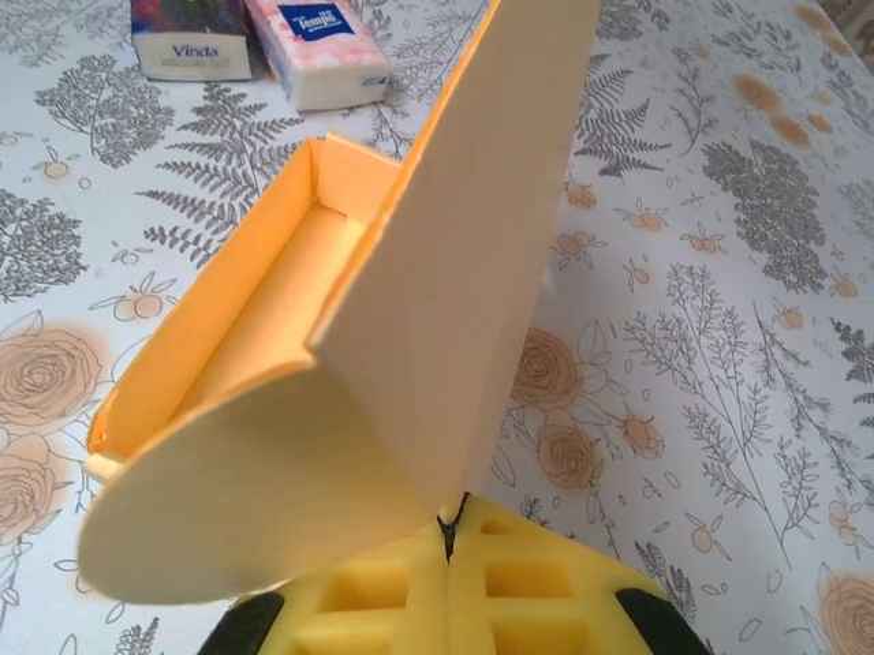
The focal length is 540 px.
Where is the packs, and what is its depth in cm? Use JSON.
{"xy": [317, 47], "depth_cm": 26.7}
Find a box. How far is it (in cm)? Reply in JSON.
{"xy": [247, 343], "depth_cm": 20.0}
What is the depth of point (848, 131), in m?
0.413
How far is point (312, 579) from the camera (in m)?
0.066
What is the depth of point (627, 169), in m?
0.325
